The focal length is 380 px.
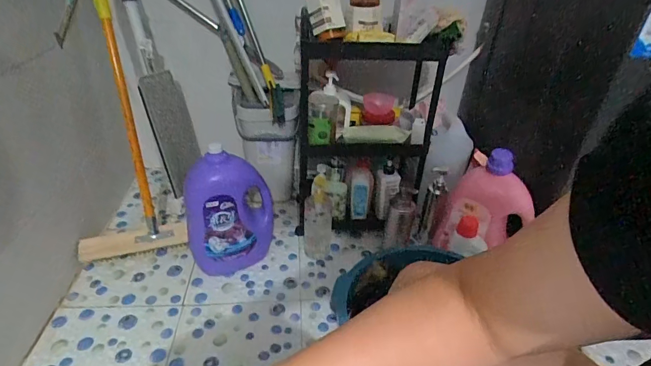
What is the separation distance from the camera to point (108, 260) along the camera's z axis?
1034 millimetres

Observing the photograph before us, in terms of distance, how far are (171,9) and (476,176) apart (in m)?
1.034

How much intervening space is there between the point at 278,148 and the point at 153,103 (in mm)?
371

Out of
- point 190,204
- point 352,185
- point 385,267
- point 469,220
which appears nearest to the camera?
point 385,267

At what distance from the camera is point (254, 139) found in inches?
44.61

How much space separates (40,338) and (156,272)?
0.910ft

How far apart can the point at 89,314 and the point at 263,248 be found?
17.33 inches

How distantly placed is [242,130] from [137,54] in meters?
0.380

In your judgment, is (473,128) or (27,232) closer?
(27,232)

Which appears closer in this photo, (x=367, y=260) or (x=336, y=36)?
(x=367, y=260)

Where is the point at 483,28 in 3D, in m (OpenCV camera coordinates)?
(0.510, -0.497, 1.239)

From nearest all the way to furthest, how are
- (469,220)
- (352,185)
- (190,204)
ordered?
(469,220)
(190,204)
(352,185)

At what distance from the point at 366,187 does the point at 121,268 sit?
0.703 m

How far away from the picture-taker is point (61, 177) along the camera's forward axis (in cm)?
103.5

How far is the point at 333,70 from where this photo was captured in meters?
1.048

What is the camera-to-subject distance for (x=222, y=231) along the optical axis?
94.1 centimetres

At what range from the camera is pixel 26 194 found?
92.5 cm

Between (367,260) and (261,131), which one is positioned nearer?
(367,260)

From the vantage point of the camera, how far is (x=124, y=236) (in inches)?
41.08

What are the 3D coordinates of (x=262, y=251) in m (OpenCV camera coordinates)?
(-0.174, 0.190, 1.062)

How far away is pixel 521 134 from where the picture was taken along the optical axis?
1187mm

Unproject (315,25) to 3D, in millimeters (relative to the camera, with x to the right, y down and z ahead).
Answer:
(-24, -385, 940)

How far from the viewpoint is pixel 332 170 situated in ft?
3.574
